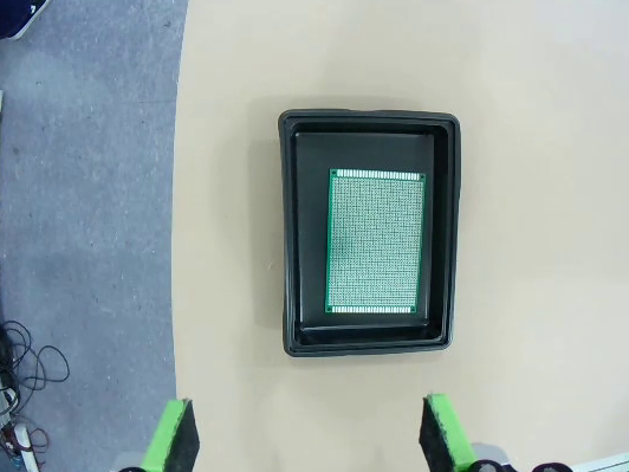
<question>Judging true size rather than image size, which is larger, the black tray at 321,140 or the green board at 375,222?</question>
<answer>bigger is the black tray</answer>
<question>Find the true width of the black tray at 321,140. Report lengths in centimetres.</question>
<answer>I'd estimate 13.2 cm.</answer>
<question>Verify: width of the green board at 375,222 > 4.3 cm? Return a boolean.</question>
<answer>true</answer>
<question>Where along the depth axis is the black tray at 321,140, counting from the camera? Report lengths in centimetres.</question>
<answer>Roughly 32.7 cm.</answer>
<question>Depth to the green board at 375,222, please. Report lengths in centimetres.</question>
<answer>The green board at 375,222 sits about 34.5 cm away.</answer>
